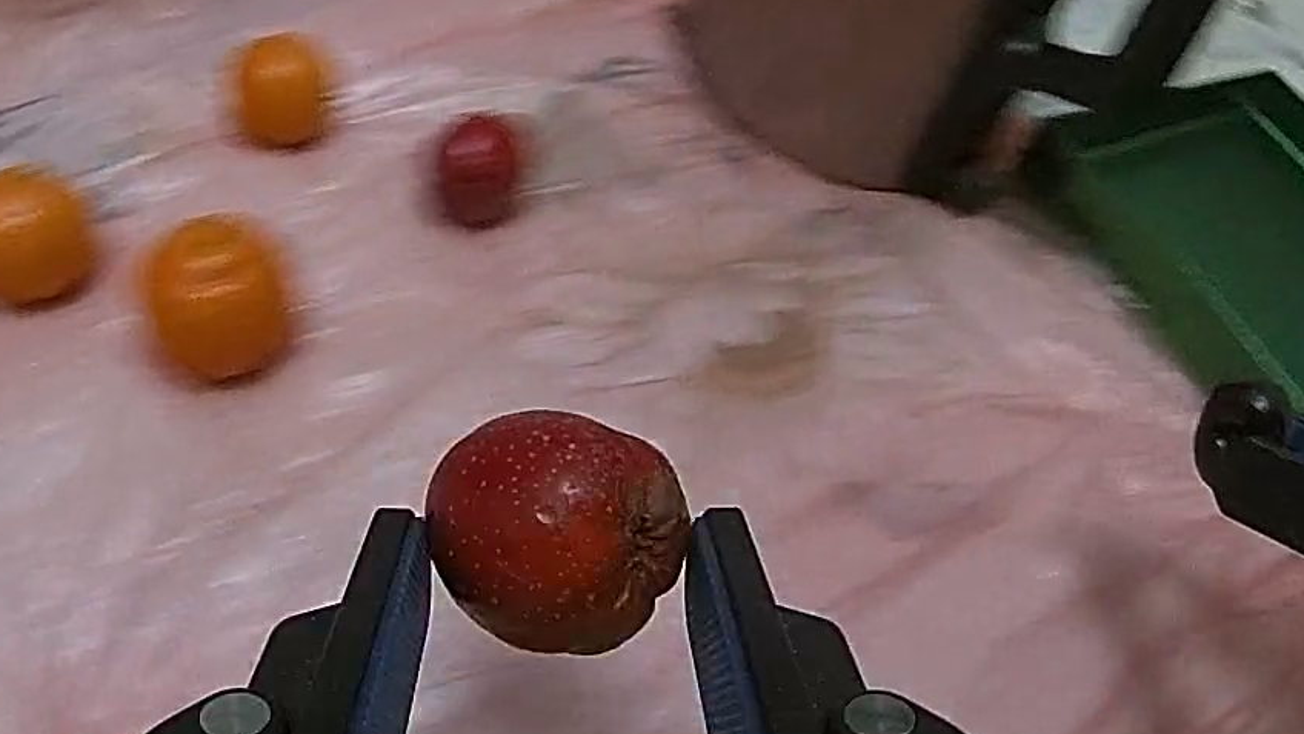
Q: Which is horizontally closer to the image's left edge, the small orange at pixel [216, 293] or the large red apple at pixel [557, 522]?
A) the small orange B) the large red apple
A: A
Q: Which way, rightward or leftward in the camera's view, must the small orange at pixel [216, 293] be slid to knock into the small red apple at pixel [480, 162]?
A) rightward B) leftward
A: A
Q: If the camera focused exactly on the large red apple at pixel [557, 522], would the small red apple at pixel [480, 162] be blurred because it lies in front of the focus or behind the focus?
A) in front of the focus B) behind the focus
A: B
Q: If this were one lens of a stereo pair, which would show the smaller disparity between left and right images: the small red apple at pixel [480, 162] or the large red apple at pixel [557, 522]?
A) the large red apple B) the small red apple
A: B
